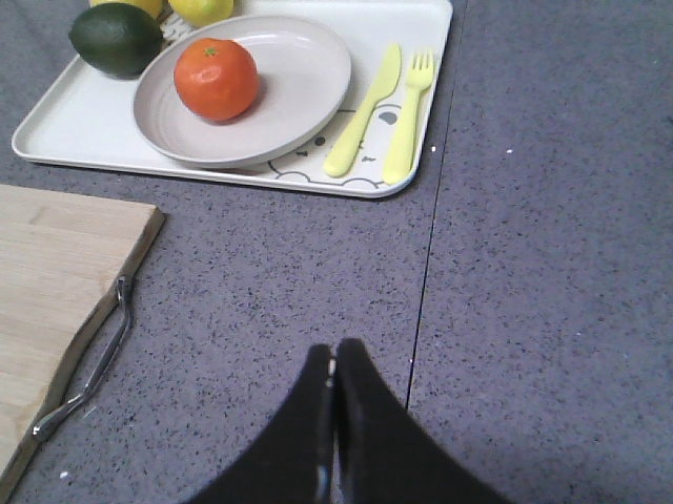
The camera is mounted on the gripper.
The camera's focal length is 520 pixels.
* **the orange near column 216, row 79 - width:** 7 centimetres.
